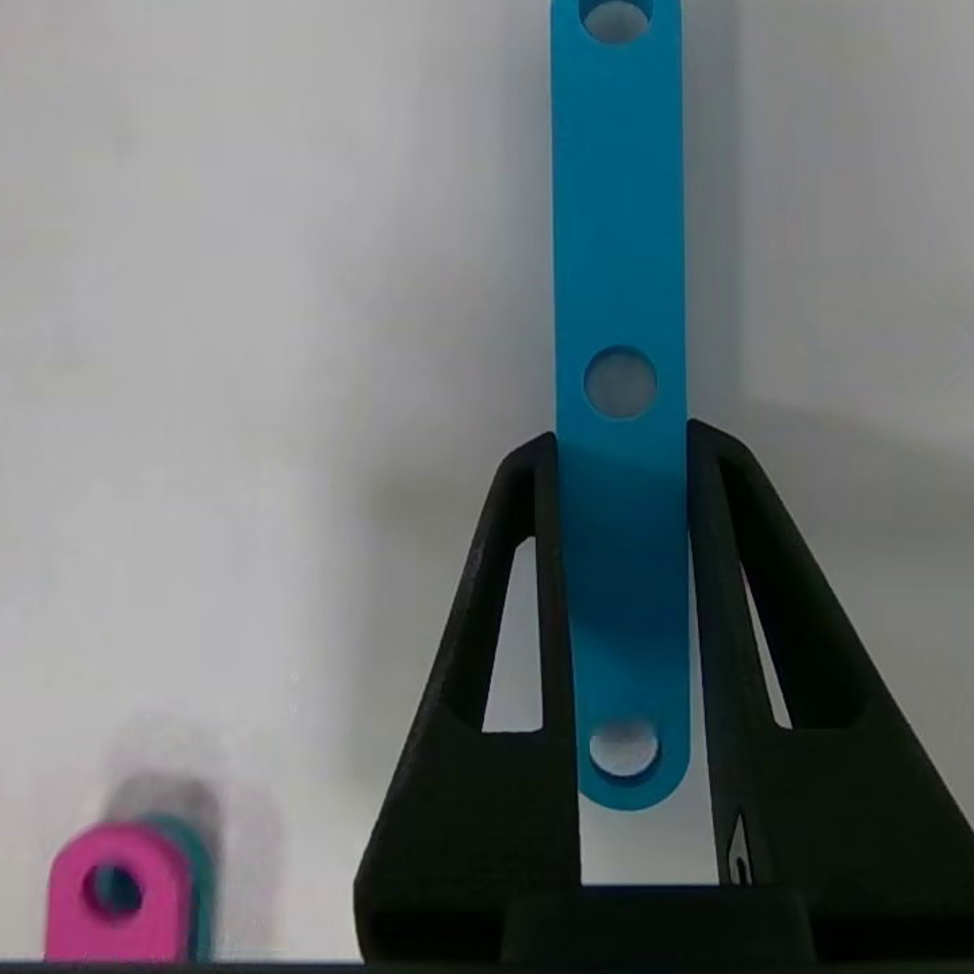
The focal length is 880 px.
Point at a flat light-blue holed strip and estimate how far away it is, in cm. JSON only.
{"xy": [621, 272], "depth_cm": 11.8}
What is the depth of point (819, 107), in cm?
13.0
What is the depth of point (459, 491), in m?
0.134
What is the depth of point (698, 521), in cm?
11.3
